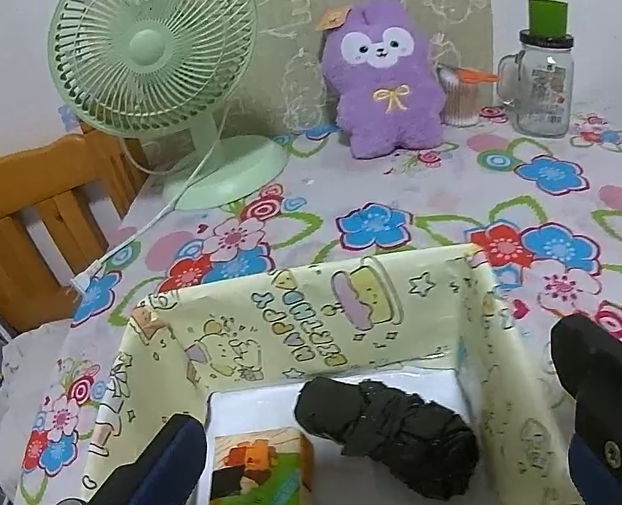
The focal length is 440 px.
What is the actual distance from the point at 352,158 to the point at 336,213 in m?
0.13

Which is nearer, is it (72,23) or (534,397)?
(534,397)

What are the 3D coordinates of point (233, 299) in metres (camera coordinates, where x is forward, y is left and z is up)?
(0.238, 0.043, -0.025)

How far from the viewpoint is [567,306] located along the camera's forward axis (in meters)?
0.29

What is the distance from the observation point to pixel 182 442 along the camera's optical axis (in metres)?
0.10

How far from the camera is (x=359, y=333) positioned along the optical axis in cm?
24.9

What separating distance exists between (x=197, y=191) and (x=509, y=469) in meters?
0.46

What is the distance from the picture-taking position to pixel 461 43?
0.58 m

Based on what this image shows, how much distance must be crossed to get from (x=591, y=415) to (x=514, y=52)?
676mm

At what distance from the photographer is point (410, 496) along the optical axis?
0.674 feet

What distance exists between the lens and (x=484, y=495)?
192mm

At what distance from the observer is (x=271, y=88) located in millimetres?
627

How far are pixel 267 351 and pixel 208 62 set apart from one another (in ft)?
0.96

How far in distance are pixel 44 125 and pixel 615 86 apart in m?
0.97

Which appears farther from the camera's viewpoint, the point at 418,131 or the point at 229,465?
the point at 418,131

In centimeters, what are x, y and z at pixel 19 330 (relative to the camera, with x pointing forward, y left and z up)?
(83.6, 68.1, -15.5)

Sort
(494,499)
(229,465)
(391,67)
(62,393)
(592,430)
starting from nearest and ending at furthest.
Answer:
(592,430)
(494,499)
(229,465)
(62,393)
(391,67)

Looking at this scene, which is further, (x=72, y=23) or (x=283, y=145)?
(x=283, y=145)

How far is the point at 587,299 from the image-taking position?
0.29 meters

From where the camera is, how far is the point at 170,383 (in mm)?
242

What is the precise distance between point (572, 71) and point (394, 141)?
0.26 meters

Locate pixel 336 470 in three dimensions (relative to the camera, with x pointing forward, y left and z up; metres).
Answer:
(0.230, -0.012, -0.125)

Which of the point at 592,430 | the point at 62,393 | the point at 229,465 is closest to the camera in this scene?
the point at 592,430
